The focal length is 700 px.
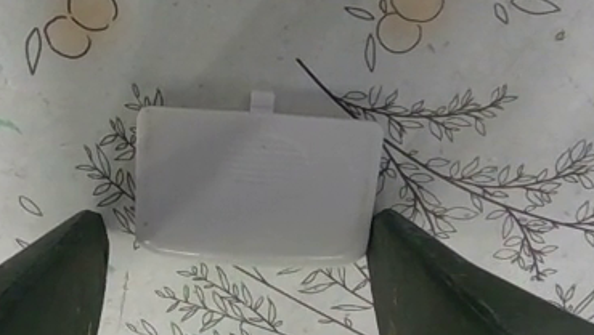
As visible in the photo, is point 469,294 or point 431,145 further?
point 431,145

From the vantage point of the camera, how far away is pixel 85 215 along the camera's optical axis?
138 millimetres

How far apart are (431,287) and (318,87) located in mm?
50

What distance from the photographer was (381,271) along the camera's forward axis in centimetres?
13.8

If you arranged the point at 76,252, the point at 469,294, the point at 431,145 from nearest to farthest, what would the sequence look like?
1. the point at 469,294
2. the point at 76,252
3. the point at 431,145

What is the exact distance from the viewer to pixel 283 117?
136 millimetres

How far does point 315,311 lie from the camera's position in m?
0.166

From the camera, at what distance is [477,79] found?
0.139 m

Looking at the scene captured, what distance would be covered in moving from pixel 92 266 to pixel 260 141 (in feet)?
0.135

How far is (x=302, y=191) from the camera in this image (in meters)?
0.140

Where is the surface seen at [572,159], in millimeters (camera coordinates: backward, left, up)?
(-149, -57, 2)

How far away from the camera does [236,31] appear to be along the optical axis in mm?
131

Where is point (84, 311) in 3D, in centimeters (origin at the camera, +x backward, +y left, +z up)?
(-12.8, 4.0, -2.7)

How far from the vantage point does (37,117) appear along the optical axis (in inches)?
5.41

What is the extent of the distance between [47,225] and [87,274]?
0.086 ft

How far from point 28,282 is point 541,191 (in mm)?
106

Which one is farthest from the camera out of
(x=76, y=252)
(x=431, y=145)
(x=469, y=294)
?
(x=431, y=145)

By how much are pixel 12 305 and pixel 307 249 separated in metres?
0.067

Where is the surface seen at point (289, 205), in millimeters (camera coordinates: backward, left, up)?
(-140, 2, -8)

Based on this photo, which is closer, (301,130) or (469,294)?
(469,294)

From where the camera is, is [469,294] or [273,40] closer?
[469,294]

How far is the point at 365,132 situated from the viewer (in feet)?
0.455

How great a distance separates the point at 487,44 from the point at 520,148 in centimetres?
2.5
